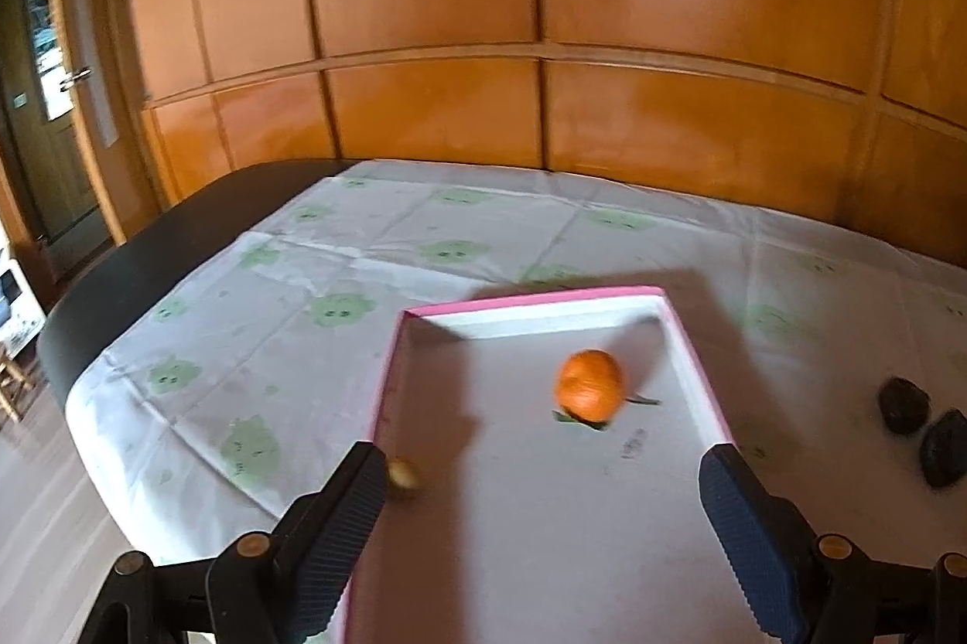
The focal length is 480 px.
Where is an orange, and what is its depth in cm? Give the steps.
Position in the image: (586, 386)
Opposite edges: (560, 369), (623, 401)
Apparent span = sqrt((623 - 560)^2 + (401 - 369)^2) = 71 px
Real span ≈ 4.0 cm
Distance = focal length * real span / apparent span = 480 * 4.0 / 71 = 27.0 cm
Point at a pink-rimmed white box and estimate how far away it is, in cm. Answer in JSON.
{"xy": [548, 617], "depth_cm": 18.6}
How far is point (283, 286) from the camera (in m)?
0.412
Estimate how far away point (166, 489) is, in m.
0.232
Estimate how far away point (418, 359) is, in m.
0.323
